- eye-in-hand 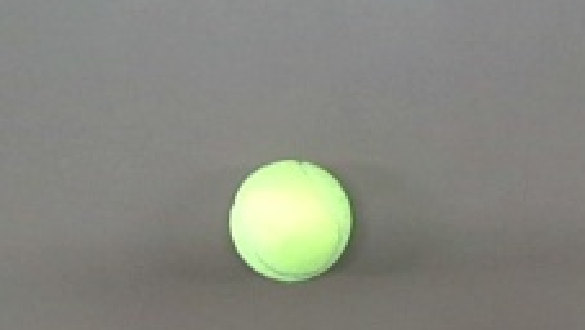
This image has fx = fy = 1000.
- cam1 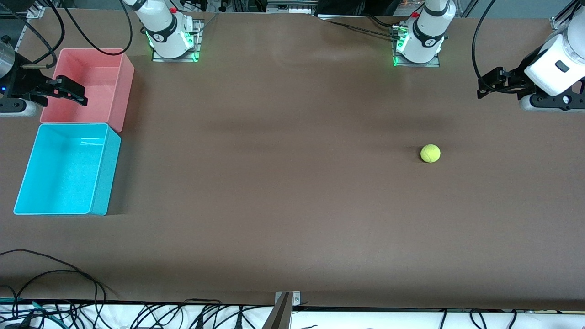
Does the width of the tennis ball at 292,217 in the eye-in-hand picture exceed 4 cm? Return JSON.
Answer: {"answer": true}
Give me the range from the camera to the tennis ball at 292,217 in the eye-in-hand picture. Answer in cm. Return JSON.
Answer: {"answer_cm": 52.4}
